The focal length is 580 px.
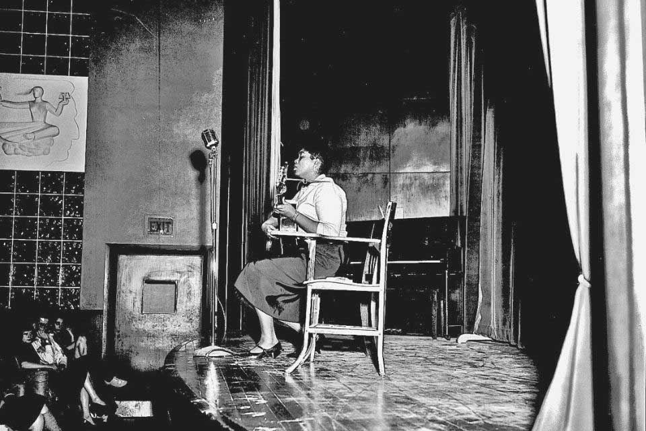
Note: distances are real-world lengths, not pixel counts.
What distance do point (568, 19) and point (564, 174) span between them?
50 cm

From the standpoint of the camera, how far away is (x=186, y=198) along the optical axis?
643cm

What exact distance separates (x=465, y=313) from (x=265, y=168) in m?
2.35

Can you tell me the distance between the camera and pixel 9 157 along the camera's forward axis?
6.36 metres

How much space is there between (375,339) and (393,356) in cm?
43

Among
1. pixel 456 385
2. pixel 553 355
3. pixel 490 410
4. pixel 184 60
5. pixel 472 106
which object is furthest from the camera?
pixel 184 60

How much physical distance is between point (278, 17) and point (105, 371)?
3.89 metres

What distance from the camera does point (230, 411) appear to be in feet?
7.47

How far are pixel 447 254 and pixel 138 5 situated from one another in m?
4.40

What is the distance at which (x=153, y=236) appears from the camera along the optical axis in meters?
6.36

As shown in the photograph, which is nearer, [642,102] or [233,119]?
[642,102]

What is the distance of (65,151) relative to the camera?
6.41 metres

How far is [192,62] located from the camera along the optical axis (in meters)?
6.55

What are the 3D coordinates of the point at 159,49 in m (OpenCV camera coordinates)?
(-1.84, -1.87, 6.55)

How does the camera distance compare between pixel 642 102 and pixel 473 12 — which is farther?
pixel 473 12

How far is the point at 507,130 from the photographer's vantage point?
491 cm

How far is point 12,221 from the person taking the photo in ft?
20.5

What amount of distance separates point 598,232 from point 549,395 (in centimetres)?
52

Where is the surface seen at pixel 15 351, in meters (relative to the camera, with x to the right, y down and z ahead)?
(-2.57, 1.14, 4.85)

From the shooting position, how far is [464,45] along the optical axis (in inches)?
222

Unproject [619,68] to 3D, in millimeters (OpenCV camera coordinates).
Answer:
(887, -440, 1740)

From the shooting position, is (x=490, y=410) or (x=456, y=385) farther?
(x=456, y=385)

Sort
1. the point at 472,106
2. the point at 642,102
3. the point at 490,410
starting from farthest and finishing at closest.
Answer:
the point at 472,106 → the point at 490,410 → the point at 642,102
